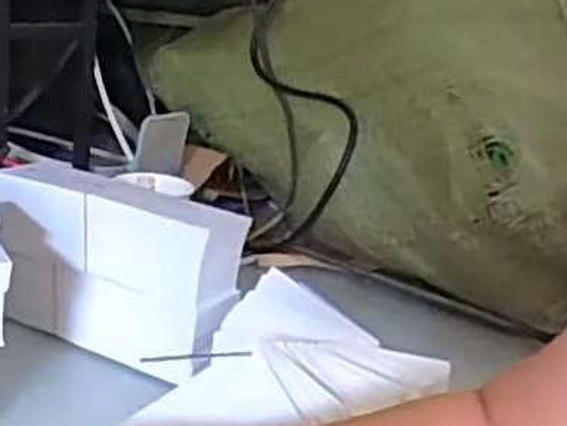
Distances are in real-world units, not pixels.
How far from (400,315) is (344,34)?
0.29m

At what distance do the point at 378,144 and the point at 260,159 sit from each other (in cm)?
14.1

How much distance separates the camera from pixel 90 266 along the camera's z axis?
0.65 m

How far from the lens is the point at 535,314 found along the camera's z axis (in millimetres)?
831

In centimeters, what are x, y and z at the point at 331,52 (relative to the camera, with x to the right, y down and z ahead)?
(4.3, -15.7, 91.6)

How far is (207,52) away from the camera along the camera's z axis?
1009 millimetres

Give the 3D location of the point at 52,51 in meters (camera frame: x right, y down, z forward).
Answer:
(-0.256, -0.179, 0.969)

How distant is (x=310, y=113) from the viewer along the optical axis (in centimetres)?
89.4

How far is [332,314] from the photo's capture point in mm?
637

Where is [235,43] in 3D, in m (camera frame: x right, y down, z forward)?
(-0.056, -0.185, 1.000)

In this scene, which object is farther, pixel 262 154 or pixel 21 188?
pixel 262 154

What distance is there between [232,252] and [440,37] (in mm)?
357

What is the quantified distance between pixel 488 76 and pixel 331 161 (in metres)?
0.15

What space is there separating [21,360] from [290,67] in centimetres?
43.9

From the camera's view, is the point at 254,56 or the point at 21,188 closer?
the point at 21,188

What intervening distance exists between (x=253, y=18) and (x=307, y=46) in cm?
10.7

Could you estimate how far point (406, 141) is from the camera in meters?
0.85

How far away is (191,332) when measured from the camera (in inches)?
24.53

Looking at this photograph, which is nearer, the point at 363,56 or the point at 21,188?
the point at 21,188

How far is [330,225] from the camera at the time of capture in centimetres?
89.6

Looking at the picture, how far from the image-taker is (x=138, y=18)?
1221 millimetres
